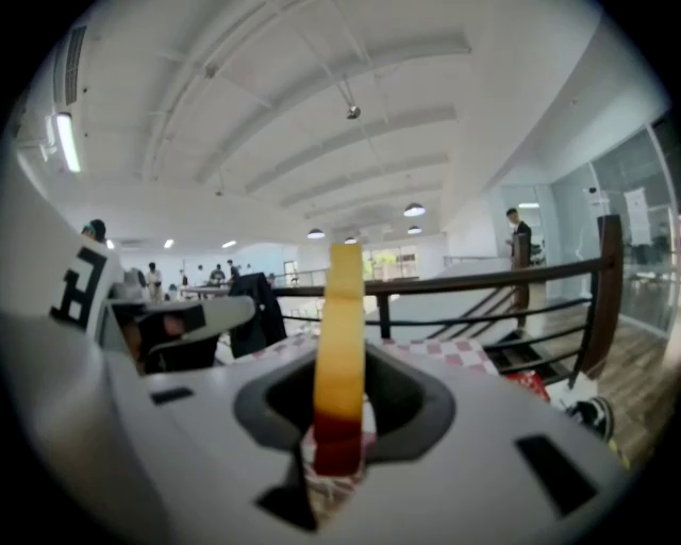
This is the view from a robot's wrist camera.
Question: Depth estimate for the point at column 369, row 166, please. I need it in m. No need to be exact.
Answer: 3.7 m

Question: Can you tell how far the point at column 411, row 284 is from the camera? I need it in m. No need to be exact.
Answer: 0.7 m

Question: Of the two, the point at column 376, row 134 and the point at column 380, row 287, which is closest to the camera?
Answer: the point at column 380, row 287

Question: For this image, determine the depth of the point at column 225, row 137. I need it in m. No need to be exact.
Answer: 1.9 m

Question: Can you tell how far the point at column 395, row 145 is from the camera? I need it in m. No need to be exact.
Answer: 2.8 m

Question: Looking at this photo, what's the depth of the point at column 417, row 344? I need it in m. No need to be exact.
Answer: 0.6 m

